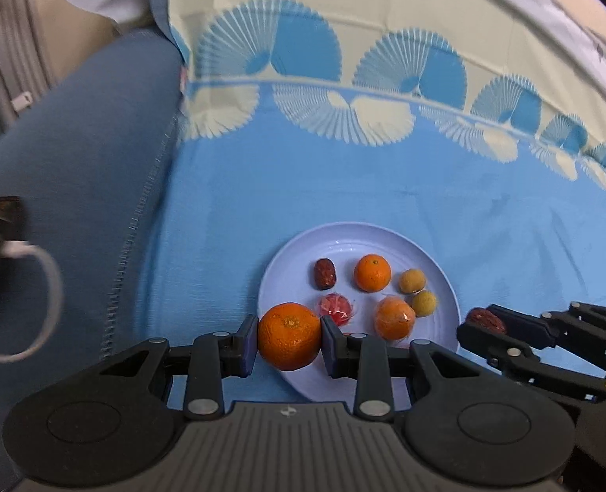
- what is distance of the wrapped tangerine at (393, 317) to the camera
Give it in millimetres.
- The camera is 244 mm from the wrapped tangerine at (393, 317).
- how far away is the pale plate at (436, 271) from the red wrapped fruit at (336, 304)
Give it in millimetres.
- approx 124 mm
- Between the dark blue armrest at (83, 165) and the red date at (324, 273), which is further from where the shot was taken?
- Farther: the red date
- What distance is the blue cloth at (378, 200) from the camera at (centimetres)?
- Roughly 38.2 cm.
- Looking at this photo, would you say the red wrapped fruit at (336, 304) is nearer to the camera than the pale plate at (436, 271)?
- yes
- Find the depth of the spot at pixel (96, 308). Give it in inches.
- Approximately 7.2 in.
